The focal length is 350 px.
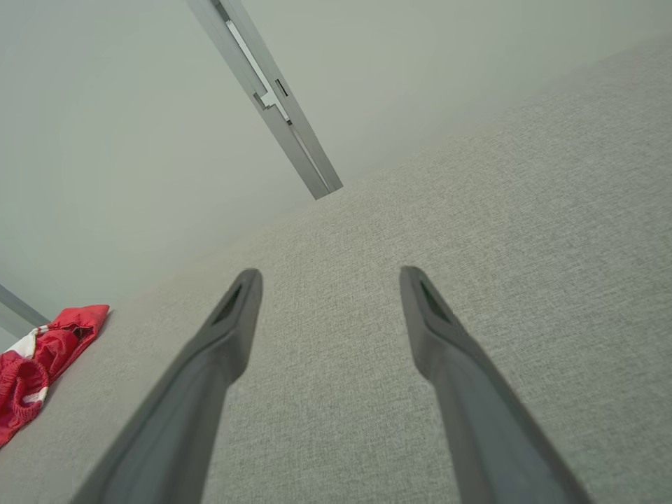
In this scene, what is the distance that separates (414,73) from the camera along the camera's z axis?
0.658 m

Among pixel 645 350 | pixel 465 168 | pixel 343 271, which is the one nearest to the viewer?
pixel 645 350

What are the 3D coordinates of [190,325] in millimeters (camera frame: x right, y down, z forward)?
(-160, 82, 372)

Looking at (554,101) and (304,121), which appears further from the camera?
(304,121)

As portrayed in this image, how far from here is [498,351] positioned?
0.196m

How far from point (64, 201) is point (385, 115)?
0.786 meters

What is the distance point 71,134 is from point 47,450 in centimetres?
65.2

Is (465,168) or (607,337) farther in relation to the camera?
(465,168)

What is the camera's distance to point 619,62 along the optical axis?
1.244 ft

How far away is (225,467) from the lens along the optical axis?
22.4 cm

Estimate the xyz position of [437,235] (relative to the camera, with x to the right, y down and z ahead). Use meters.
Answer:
(0.083, -0.013, 0.287)

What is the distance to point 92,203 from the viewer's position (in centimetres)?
80.4

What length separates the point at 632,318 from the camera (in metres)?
0.177

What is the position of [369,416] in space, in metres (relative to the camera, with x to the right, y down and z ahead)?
(0.020, 0.097, 0.204)

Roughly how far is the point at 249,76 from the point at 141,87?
220mm

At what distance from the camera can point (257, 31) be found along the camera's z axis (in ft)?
2.012

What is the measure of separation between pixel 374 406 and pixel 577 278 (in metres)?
0.139

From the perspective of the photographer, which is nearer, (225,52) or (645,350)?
(645,350)

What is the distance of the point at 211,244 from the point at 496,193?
2.421 ft

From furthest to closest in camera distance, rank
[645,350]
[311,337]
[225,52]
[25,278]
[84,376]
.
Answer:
[25,278] → [225,52] → [84,376] → [311,337] → [645,350]

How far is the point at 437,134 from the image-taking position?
724mm

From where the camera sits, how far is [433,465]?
0.566 feet

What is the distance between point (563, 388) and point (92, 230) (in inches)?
39.70
